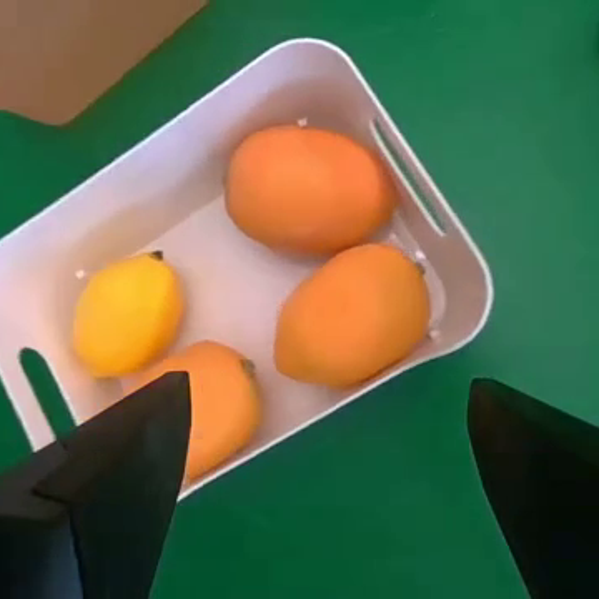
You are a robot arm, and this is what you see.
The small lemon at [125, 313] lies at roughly 26 cm from the camera.
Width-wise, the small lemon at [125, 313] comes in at 6 cm.
